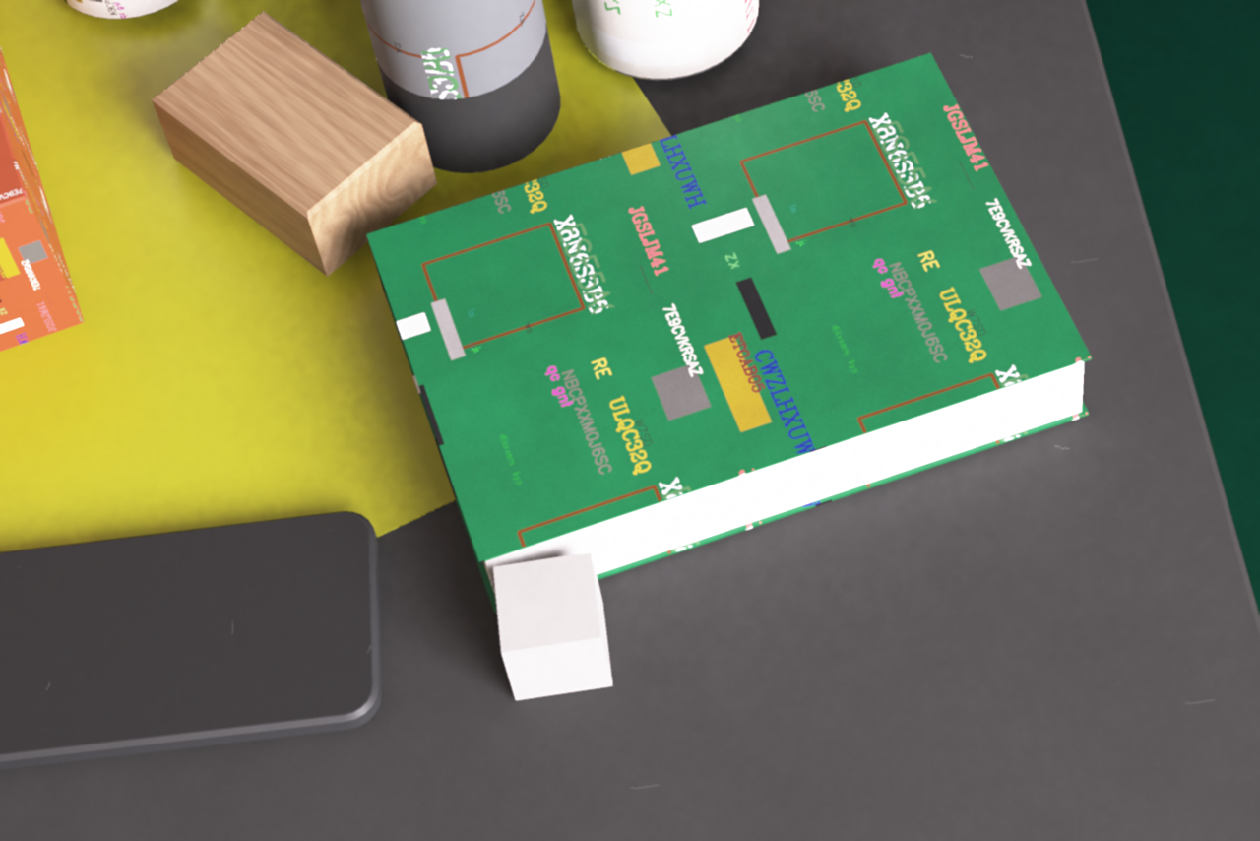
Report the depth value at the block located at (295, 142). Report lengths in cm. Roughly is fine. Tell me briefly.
94 cm from the camera.
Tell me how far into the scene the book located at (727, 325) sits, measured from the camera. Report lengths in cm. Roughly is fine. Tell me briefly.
I'd estimate 88 cm.
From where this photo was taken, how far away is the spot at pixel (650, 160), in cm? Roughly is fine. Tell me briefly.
Around 92 cm.
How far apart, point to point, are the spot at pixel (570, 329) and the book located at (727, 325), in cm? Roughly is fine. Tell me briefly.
I get 5 cm.
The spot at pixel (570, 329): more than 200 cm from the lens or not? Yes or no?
no
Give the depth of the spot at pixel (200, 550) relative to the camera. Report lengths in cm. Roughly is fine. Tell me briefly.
About 88 cm from the camera.
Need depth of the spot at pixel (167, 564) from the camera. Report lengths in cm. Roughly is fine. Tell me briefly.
Roughly 88 cm from the viewpoint.
